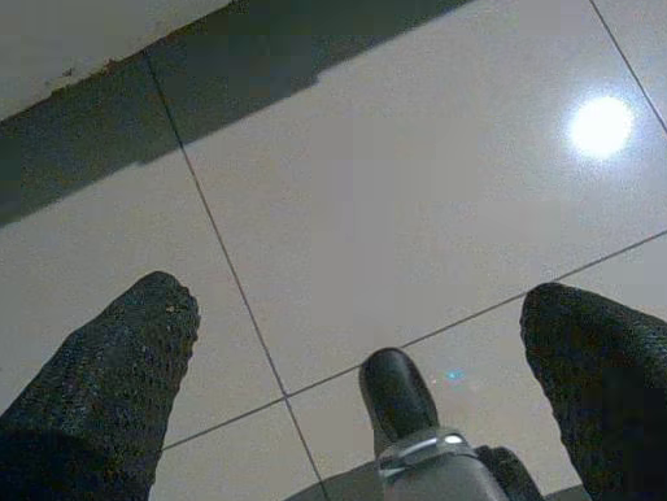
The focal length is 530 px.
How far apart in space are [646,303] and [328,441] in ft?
1.351

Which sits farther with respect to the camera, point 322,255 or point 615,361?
point 322,255

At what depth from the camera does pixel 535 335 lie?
0.325ft

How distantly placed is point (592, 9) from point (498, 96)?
0.526 ft

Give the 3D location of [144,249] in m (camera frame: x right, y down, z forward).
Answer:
(-0.256, 0.000, 0.706)

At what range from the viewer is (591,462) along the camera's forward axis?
80 millimetres

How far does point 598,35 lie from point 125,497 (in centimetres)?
76.7

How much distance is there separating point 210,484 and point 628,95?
0.709 metres

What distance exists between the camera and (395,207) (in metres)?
0.671

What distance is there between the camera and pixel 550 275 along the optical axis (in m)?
0.639

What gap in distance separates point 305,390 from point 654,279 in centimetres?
43.5

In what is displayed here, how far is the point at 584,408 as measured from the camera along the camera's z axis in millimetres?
82

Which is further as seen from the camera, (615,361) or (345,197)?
(345,197)

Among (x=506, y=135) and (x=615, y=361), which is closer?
(x=615, y=361)

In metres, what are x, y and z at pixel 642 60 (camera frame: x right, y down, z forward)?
(0.382, -0.235, 0.668)

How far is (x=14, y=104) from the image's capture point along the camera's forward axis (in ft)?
2.050

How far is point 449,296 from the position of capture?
2.135 ft

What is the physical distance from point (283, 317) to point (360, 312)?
9.8 centimetres

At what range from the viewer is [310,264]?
2.212 ft

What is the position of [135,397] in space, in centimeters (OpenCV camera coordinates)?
(-2.9, 2.1, 7.4)

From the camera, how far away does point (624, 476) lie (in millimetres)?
72
